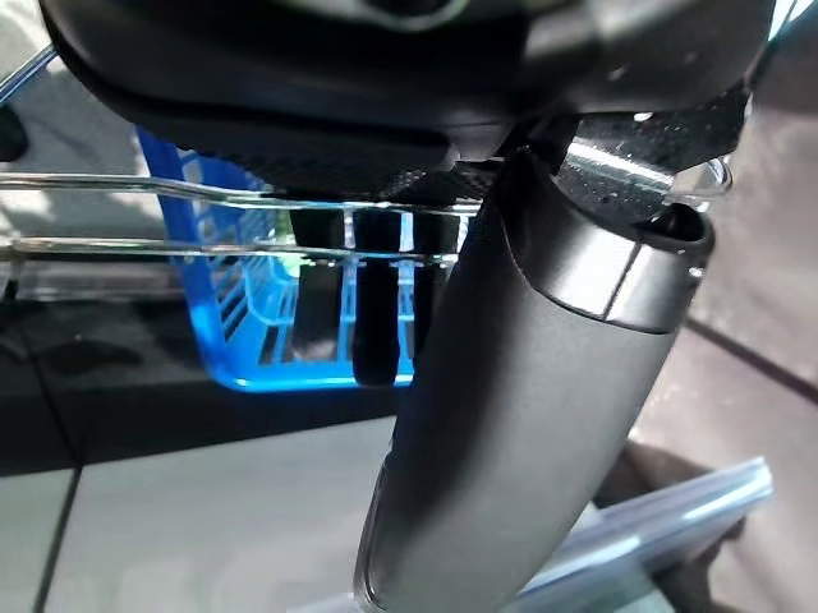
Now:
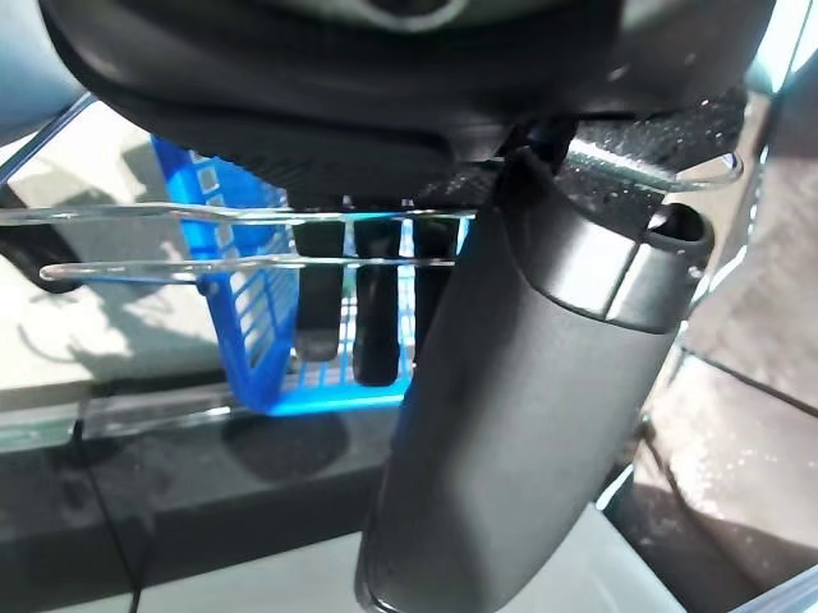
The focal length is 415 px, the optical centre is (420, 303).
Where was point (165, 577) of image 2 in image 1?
[107, 455]
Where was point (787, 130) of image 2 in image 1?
[775, 78]
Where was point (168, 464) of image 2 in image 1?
[113, 339]
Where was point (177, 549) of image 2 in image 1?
[120, 428]
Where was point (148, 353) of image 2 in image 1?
[92, 225]
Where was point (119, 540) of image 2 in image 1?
[58, 414]
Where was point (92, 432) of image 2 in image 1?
[26, 294]
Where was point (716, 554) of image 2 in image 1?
[630, 473]
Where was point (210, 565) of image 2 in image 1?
[155, 447]
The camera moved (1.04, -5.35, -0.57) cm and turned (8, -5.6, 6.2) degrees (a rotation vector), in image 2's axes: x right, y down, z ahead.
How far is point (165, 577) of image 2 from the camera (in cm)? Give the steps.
Match in image 1: (107, 455)
Lens distortion: small
Without the rotation = (107, 455) rotated by (-8, 5.6, -6.2) degrees = (169, 544)
Shift in y = 544 - 577 = -33 px
Pixels from centre = 544 - 303 = 241 px
Depth = (focal length · move down - pixels from centre · move ahead) / shift = (415 · (-5.35) - 241 · (-0.57)) / (-33) = (-2220.25 - (-137.37)) / (-33) = -2082.88 / (-33) = 63.1 cm
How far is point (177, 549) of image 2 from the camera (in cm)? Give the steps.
Match in image 1: (120, 428)
Lens distortion: small
Without the rotation = (120, 428) rotated by (-8, 5.6, -6.2) degrees = (181, 514)
Shift in y = 514 - 549 = -35 px
Pixels from centre = 514 - 303 = 211 px
Depth = (focal length · move down - pixels from centre · move ahead) / shift = (415 · (-5.35) - 211 · (-0.57)) / (-35) = (-2220.25 - (-120.27)) / (-35) = -2099.98 / (-35) = 60.0 cm
